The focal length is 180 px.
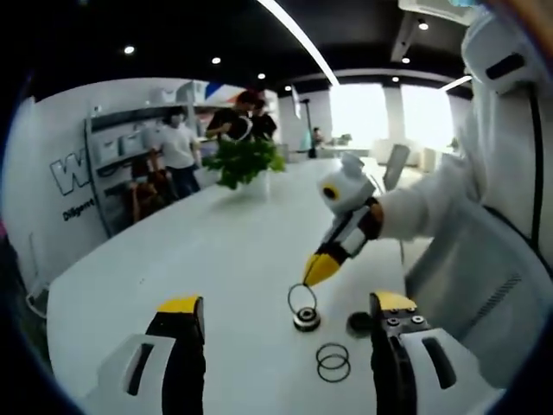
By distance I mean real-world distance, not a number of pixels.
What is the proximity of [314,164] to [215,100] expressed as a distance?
2681 millimetres

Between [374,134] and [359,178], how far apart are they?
4.992 m

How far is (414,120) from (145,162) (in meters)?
5.586

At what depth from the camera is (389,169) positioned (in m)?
1.005

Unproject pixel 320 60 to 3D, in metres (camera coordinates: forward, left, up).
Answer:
(2.462, -0.687, 2.767)

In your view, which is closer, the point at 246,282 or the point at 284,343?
the point at 284,343

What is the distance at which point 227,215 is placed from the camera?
0.715 m

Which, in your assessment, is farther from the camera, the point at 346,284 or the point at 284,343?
the point at 346,284

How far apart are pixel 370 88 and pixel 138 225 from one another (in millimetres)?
5468

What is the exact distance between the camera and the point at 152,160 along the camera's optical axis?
5.199 feet

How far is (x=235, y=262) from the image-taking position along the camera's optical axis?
42.4 centimetres

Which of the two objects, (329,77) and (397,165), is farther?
(329,77)

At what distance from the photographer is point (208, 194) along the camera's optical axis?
1099 mm

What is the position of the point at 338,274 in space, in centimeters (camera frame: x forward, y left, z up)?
(34.2, -11.2, -12.5)

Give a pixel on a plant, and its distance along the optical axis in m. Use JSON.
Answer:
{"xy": [244, 161], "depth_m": 0.756}

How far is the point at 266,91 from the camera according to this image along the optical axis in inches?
150.95

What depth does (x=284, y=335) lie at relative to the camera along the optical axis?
23.4 cm

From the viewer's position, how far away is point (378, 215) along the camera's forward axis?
0.783 ft

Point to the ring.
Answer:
(289, 304)

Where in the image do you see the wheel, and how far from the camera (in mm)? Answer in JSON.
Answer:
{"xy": [306, 321], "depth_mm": 235}
